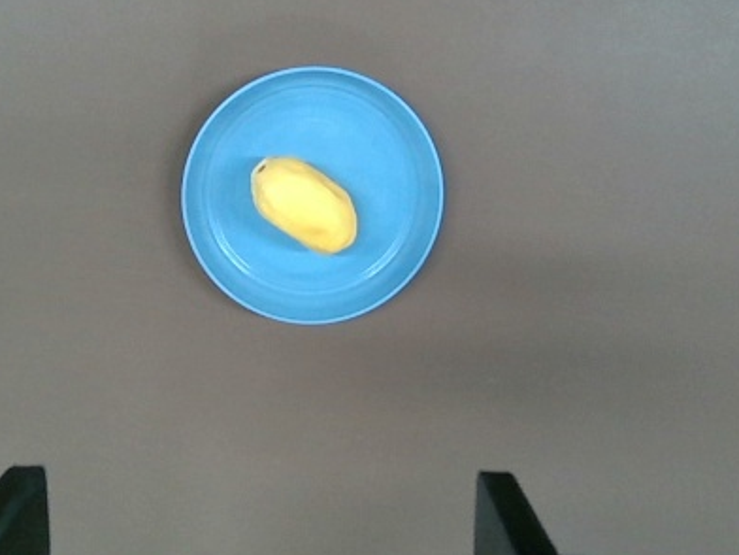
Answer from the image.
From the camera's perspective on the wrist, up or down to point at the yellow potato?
up

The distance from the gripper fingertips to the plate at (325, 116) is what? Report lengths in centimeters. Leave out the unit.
41.7

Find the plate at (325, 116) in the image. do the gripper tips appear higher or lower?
Lower

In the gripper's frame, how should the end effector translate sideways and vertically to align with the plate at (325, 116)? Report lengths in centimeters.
right by 2.2; up by 9.4

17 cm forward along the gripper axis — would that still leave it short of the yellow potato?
Yes

